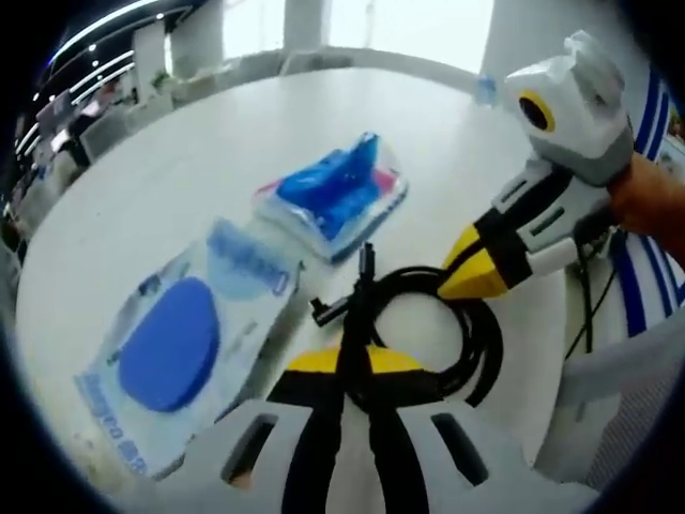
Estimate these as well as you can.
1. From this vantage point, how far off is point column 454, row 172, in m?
0.277 m
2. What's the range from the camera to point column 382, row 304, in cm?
14.9 cm
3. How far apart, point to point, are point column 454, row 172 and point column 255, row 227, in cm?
25.8 cm
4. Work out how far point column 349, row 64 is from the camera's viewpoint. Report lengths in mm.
1809 mm
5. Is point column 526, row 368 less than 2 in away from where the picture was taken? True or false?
false
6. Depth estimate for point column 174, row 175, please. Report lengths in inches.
9.5 in
